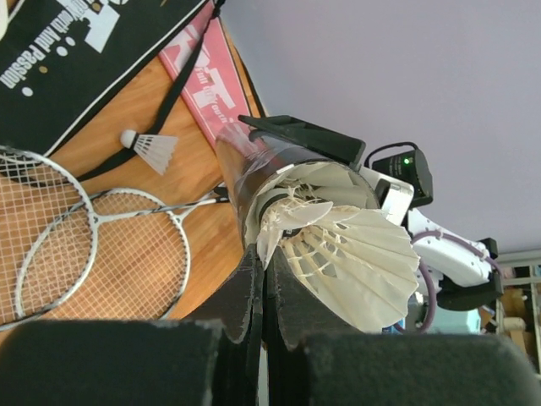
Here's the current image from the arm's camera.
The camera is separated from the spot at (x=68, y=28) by 49.2 centimetres.
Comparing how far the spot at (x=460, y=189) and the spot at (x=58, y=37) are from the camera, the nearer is the spot at (x=58, y=37).
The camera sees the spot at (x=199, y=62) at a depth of 69.1 centimetres.
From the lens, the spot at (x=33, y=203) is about 42.7 centimetres away.
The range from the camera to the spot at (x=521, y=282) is 400.4 centimetres.
